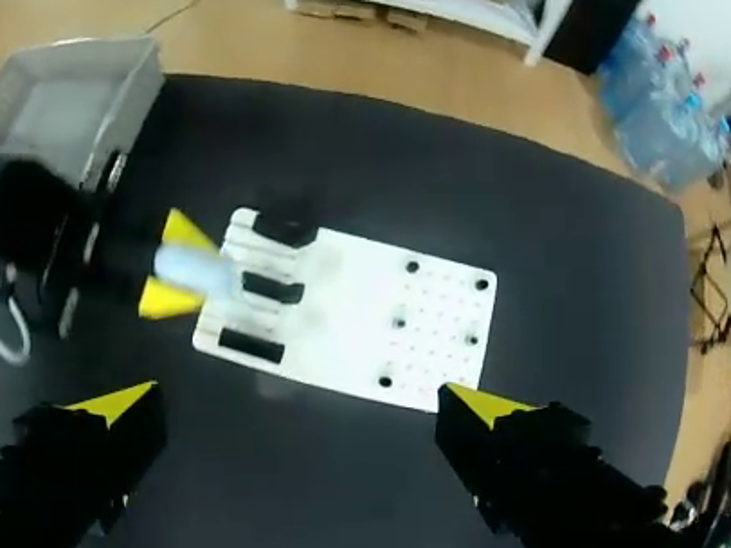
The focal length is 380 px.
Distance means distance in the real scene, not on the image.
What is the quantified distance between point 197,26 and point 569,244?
69.75 inches

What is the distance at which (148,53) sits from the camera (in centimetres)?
35.8

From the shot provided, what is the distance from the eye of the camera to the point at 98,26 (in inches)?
52.36

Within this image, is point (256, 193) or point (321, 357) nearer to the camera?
point (321, 357)

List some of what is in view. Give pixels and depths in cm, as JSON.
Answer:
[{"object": "board", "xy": [429, 314], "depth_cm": 38.8}, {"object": "box", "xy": [78, 98], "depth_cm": 41.7}]

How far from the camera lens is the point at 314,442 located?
1.157 feet

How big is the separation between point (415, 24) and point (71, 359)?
5.547 feet

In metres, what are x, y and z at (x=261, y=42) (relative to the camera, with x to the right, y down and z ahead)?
(-0.415, -0.990, 1.366)

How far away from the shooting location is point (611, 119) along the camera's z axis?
4.757 feet

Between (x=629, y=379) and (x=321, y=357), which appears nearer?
(x=321, y=357)

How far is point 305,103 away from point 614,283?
46.6 cm

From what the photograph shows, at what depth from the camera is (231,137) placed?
0.419 meters

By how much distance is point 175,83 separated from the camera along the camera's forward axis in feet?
1.418

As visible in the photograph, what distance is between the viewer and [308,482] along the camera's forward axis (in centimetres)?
34.2

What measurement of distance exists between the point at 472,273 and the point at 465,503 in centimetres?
25.5

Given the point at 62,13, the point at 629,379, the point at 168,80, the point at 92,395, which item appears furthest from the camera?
the point at 62,13

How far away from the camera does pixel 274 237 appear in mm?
366

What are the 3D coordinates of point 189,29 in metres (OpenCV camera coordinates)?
(-0.777, -1.134, 1.357)
